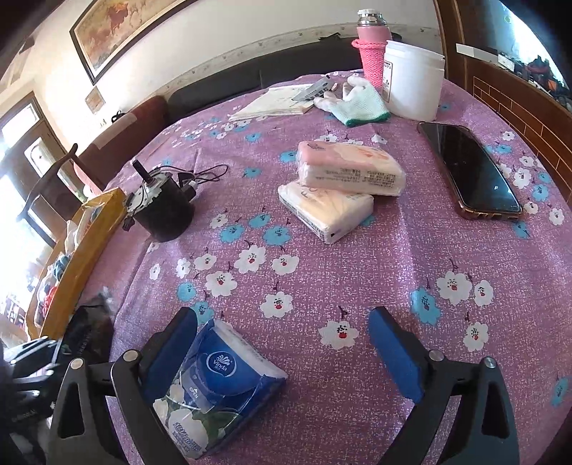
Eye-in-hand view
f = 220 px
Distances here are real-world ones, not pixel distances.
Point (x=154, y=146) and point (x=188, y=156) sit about 0.32 m from each other.
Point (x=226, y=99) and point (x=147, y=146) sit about 0.96 m from each other.
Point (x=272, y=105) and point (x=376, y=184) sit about 0.36 m from each other.
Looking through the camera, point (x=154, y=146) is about 0.53 m away.
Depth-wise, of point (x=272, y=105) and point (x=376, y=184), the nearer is point (x=376, y=184).
